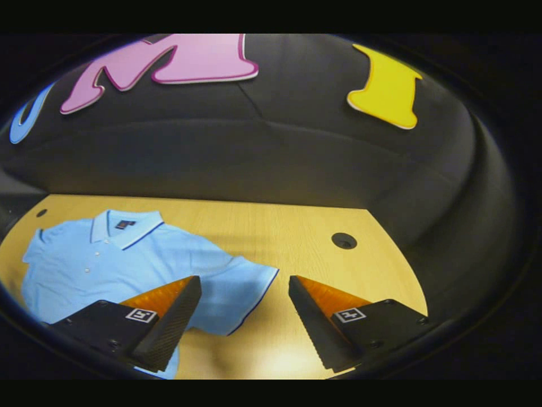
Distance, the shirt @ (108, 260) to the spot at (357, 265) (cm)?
45.9
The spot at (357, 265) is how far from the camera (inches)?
10.6
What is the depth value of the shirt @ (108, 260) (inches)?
6.8
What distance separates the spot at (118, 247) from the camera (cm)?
20.6
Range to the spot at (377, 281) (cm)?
23.3
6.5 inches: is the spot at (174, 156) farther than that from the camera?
yes
